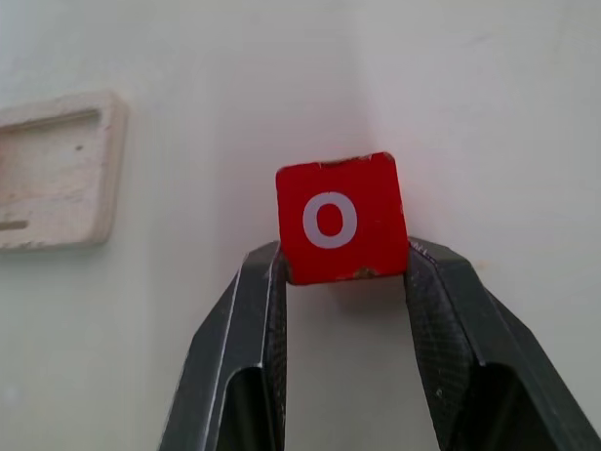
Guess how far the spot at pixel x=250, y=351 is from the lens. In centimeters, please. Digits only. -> 6
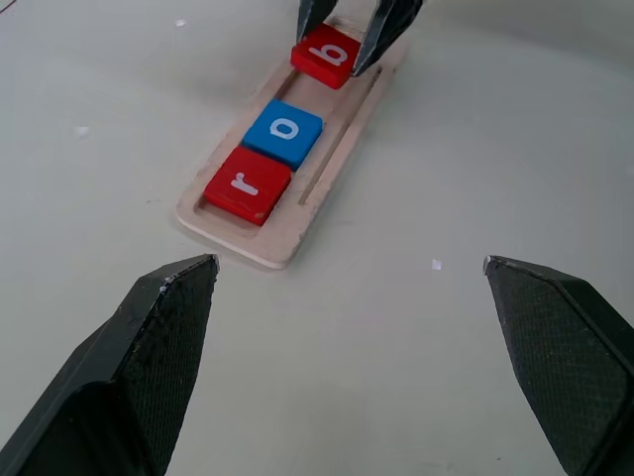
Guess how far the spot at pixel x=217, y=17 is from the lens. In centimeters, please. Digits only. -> 24
